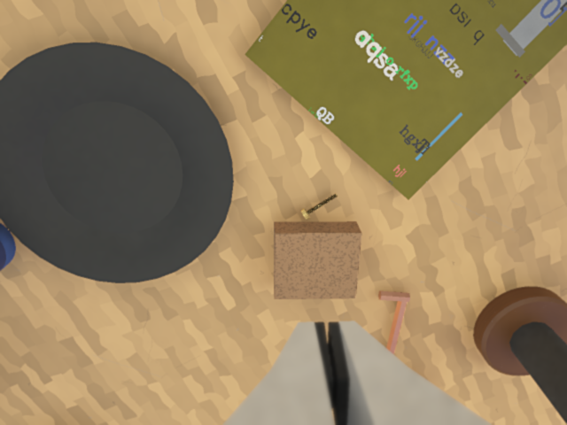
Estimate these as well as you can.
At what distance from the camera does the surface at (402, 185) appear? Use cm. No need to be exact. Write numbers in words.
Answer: thirty-five centimetres
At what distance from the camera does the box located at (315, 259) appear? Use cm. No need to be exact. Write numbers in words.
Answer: thirty-six centimetres
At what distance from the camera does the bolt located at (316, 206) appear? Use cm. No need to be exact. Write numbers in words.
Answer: thirty-six centimetres
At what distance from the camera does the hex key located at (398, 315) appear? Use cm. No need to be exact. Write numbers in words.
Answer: forty centimetres
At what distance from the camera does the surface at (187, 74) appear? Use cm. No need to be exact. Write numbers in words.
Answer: thirty-two centimetres
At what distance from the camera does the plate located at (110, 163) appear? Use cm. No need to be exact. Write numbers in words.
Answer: thirty-four centimetres
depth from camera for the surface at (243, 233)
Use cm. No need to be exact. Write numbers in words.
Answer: thirty-seven centimetres
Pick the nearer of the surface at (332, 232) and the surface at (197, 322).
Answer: the surface at (332, 232)
